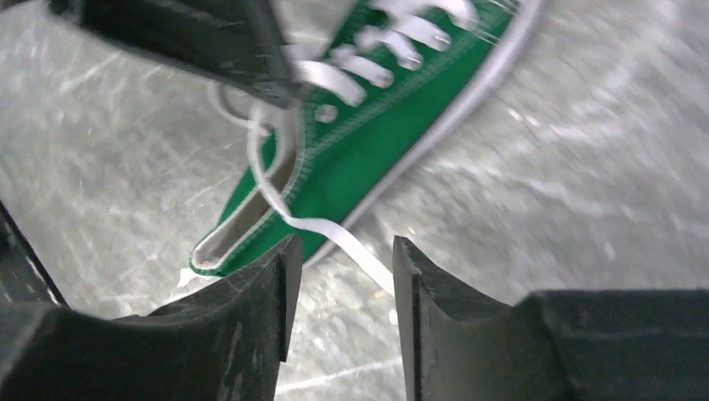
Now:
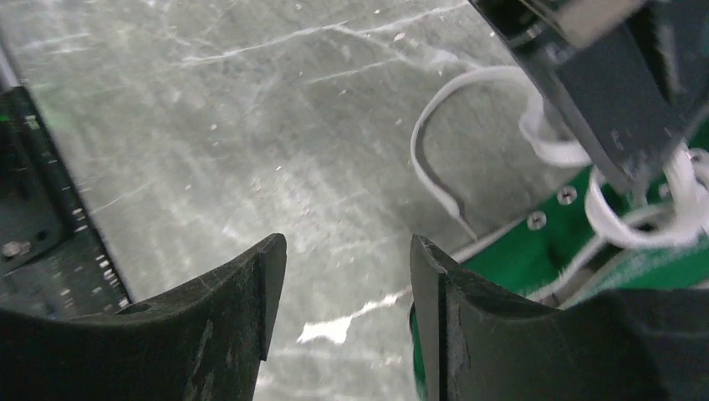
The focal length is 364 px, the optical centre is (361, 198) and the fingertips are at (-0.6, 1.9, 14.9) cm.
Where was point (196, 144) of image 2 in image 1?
[80, 147]
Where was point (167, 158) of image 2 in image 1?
[63, 165]
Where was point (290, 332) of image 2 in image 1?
[172, 279]
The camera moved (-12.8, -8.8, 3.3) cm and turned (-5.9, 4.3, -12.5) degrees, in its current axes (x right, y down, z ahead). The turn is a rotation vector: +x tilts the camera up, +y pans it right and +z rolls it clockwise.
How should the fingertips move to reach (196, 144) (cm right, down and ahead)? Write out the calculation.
In image 1: (80, 147)
Lens distortion: small
With the camera's turn undone = (80, 147) rotated by (5.9, -4.3, 12.5) degrees = (48, 35)
Disparity in x = 48 - 196 = -148 px
Pixels from centre = 48 - 361 = -313 px
Depth = (focal length × move right - pixels from centre × move ahead) / disparity = (364 × (-12.8) - (-313) × 3.3) / (-148) = (-4659.2 - (-1032.9)) / (-148) = -3626.3 / (-148) = 24.5 cm
Right of the camera = (x - centre x) × depth / focal length = (196 - 361) × 24.5 / 364 = -11.1 cm
Down from the camera = (y - centre y) × depth / focal length = (144 - 198) × 24.5 / 364 = -3.6 cm
From the fingertips = (right, down, depth) - fingertips = (-11.1, -3.6, 24.5) - (-0.6, 1.9, 14.9) = (-10.5, -5.5, 9.6) cm
Between the fingers? no
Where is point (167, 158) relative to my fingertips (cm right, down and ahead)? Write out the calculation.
In image 1: (63, 165)
Lens distortion: small
With the camera's turn undone = (63, 165) rotated by (5.9, -4.3, 12.5) degrees = (26, 50)
Disparity in x = 26 - 167 = -141 px
Pixels from centre = 26 - 361 = -335 px
Depth = (focal length × move right - pixels from centre × move ahead) / disparity = (364 × (-12.8) - (-335) × 3.3) / (-141) = (-4659.2 - (-1105.5)) / (-141) = -3553.7 / (-141) = 25.2 cm
Right of the camera = (x - centre x) × depth / focal length = (167 - 361) × 25.2 / 364 = -13.4 cm
Down from the camera = (y - centre y) × depth / focal length = (158 - 198) × 25.2 / 364 = -2.8 cm
From the fingertips = (right, down, depth) - fingertips = (-13.4, -2.8, 25.2) - (-0.6, 1.9, 14.9) = (-12.8, -4.7, 10.3) cm
Between the fingers? no
